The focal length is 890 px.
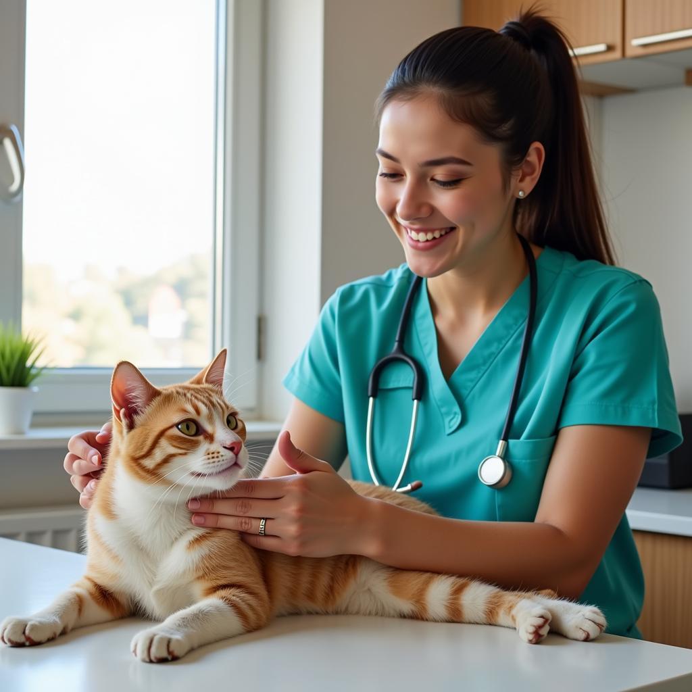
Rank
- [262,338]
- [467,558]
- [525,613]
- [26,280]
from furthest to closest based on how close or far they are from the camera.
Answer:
[262,338]
[26,280]
[467,558]
[525,613]

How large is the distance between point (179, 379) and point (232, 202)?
0.47 m

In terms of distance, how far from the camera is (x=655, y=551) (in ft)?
5.77

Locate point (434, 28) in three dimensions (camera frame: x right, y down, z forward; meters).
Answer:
(0.23, -0.84, 2.36)

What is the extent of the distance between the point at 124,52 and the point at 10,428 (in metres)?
0.92

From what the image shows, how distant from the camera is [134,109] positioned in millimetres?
2102

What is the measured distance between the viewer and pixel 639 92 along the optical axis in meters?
2.41

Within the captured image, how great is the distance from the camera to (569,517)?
107 cm

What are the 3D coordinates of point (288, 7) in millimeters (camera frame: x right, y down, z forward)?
(-142, -841, 2213)

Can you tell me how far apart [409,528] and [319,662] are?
0.81 ft

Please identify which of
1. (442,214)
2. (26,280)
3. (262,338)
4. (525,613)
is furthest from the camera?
(262,338)

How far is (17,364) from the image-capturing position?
5.62 ft

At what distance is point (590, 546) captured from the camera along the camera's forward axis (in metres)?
1.07

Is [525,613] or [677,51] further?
[677,51]

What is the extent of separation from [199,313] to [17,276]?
0.49 meters

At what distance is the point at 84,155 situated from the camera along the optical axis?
2.02 meters

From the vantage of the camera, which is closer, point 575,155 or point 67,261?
point 575,155

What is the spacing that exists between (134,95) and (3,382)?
780 mm

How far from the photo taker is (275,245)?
227cm

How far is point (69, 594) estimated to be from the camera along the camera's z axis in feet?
2.84

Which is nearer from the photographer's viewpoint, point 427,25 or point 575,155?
point 575,155

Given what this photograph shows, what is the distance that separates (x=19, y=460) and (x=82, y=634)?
103 centimetres

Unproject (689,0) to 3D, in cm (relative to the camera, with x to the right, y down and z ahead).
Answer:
(74, -74, 192)
